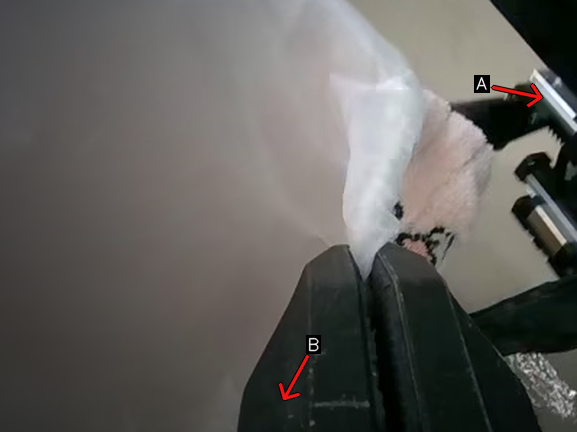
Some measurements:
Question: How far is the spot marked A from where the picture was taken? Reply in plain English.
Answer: That's 8 in.

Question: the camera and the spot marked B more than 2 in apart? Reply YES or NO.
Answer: YES.

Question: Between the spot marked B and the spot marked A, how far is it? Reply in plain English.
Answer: Just about 7 in.

